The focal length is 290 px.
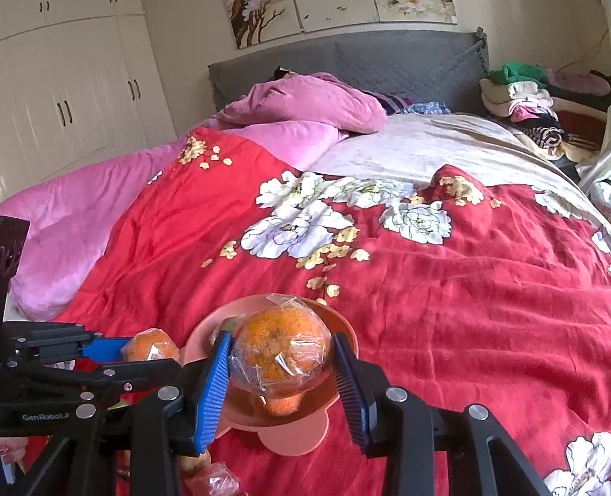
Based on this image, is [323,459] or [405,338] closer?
[323,459]

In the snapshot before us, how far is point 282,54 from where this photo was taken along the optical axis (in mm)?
1768

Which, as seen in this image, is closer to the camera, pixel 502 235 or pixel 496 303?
pixel 496 303

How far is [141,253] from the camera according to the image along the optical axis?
16.06 inches

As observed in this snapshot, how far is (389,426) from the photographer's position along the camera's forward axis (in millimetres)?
68

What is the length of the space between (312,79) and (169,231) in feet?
2.614

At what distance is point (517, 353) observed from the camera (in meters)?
0.169

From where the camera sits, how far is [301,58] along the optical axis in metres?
1.744

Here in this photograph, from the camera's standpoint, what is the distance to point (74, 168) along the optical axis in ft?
5.372

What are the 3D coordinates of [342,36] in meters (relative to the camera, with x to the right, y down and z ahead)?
(0.294, -1.502, 1.606)

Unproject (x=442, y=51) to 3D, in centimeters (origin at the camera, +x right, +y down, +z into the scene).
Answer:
(93.7, -131.8, 139.9)

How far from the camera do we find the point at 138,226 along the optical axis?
0.404 metres

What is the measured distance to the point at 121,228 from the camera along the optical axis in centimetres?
39.3

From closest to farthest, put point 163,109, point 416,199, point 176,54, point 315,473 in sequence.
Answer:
1. point 315,473
2. point 416,199
3. point 176,54
4. point 163,109

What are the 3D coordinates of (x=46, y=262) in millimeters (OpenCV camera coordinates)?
(-436, 14, 335)

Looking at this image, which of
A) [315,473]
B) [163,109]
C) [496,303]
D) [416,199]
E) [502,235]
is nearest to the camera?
[315,473]

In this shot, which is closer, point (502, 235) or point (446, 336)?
point (446, 336)

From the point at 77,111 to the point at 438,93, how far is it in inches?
106.74

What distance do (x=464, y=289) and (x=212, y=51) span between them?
2.703 meters

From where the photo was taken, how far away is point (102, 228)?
1.283ft

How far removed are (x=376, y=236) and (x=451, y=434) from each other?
0.980 feet

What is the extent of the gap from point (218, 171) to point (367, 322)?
38.5 cm

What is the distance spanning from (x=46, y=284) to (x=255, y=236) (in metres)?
0.369
